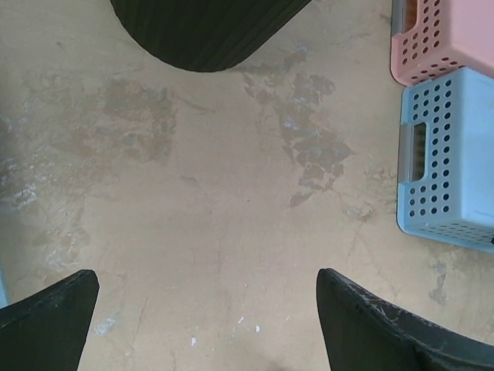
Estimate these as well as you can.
[INFO] remaining end effector advance to the blue basket at 469,161: 25.9 centimetres.
[INFO] the blue basket at 469,161 side relative to gripper (left/right): Right.
